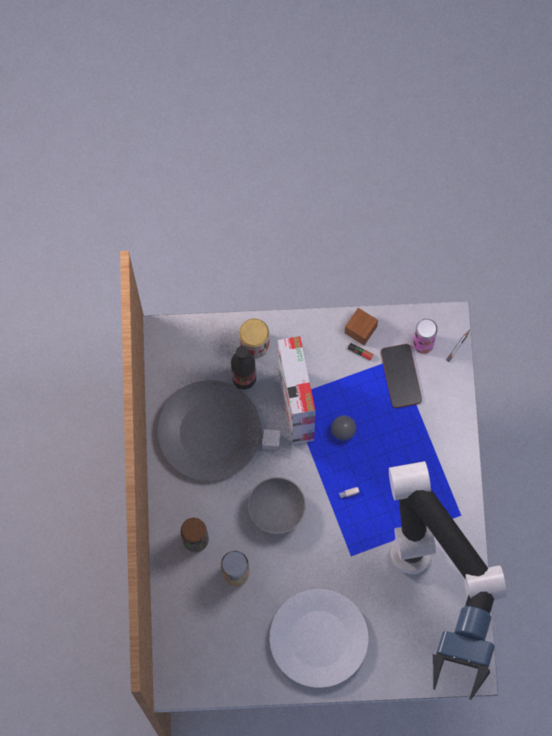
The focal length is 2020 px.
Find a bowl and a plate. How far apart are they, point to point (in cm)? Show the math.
Bowl: at (277, 505), depth ≈ 497.7 cm
Plate: at (209, 430), depth ≈ 503.1 cm
Difference across the image ≈ 24.8 cm
Depth difference = 503.1 - 497.7 = 5.4 cm
Total distance = √(difference across the image² + depth difference²) = √(24.8² + 5.4²) = 25.4 cm
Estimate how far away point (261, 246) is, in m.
5.93
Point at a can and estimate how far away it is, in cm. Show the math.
Pixel: (235, 568)
Opposite edges: (221, 570), (248, 566)
Size in pixels = √((248 - 221)² + (570 - 566)²) = 27 px
True size ≈ 6.3 cm
Depth = focal length · true size / size in pixels = 2020 · 6.3 / 27 = 471.3 cm
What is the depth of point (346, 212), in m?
5.96
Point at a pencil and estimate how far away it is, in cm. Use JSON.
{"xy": [457, 346], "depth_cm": 508.0}
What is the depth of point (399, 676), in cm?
486.3
